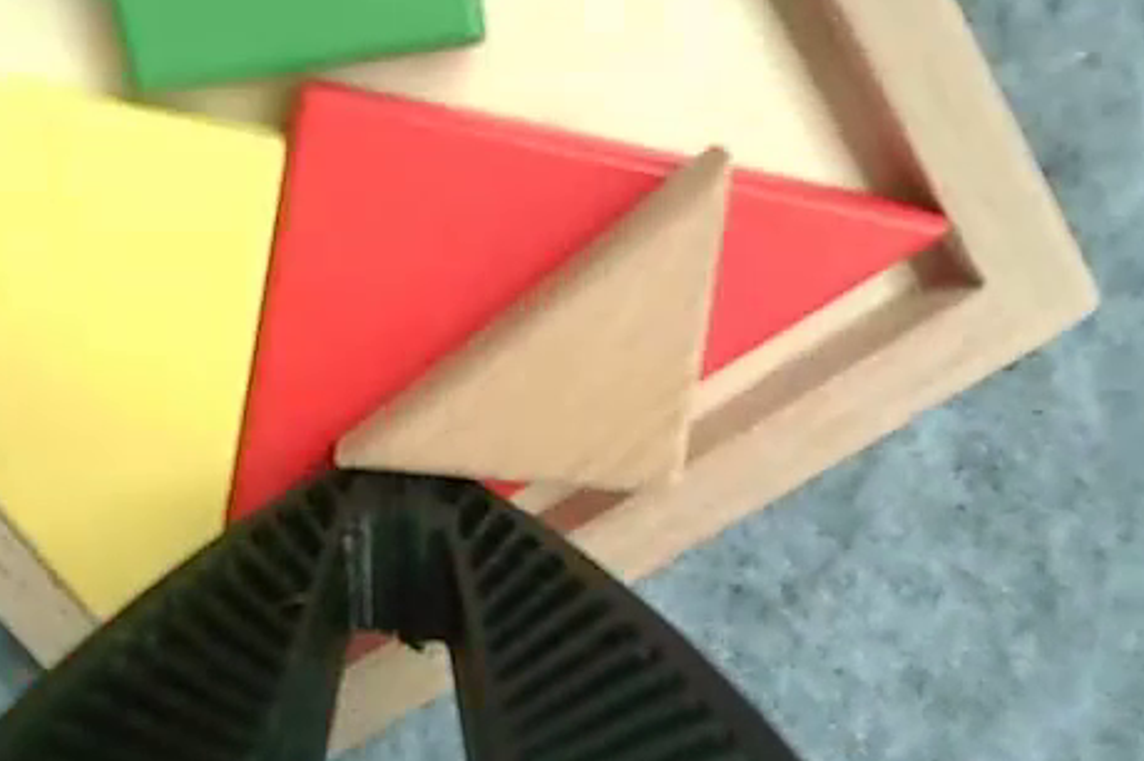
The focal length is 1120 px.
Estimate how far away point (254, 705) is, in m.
0.087
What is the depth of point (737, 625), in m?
0.140
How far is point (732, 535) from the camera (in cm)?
13.6
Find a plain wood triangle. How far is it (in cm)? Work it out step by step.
Pixel: (583, 344)
Opposite edges: (523, 298), (666, 477)
Apparent size = √((666 − 523)² + (477 − 298)²) = 229 px
True size ≈ 2.4 cm
Depth = focal length × true size / apparent size = 1120 × 2.4 / 229 = 11.7 cm
